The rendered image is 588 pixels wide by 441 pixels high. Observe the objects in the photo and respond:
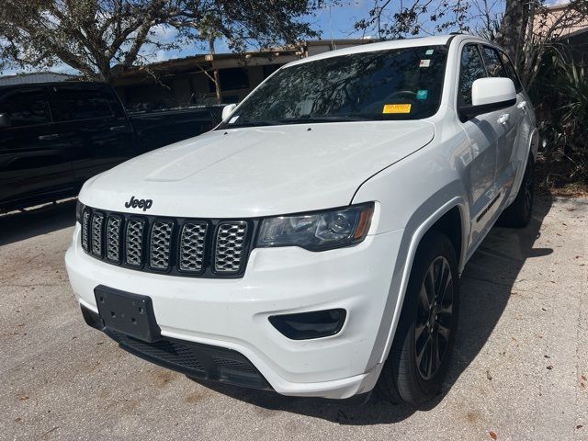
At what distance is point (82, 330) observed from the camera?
3.71m

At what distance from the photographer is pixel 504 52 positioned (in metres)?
4.92

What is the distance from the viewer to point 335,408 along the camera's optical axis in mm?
2600

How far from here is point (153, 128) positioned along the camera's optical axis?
7891 mm

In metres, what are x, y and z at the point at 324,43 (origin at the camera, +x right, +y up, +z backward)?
(1.15, 6.59, -19.12)

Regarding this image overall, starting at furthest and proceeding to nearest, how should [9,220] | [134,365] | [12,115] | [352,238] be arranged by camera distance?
1. [9,220]
2. [12,115]
3. [134,365]
4. [352,238]

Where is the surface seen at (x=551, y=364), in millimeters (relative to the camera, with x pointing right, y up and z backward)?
(1423, -794, -2836)

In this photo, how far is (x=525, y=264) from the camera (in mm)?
4281

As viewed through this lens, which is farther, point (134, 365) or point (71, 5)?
point (71, 5)

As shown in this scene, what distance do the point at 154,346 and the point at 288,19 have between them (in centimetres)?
1020

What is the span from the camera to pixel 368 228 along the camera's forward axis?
2023 mm

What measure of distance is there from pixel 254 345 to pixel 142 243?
0.69 metres

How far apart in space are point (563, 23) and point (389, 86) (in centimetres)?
572

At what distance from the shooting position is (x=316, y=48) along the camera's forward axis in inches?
827

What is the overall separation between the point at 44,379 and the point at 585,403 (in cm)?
299

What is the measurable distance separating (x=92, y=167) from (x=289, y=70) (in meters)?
4.13

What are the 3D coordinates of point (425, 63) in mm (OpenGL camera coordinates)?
(843, 1001, -3283)

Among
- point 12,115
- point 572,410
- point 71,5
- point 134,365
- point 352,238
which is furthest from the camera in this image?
point 71,5

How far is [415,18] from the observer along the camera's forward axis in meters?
8.12

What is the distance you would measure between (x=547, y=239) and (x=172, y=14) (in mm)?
8874

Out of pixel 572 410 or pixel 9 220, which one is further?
pixel 9 220

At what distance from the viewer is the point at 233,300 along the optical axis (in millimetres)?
1995

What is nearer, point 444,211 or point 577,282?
point 444,211
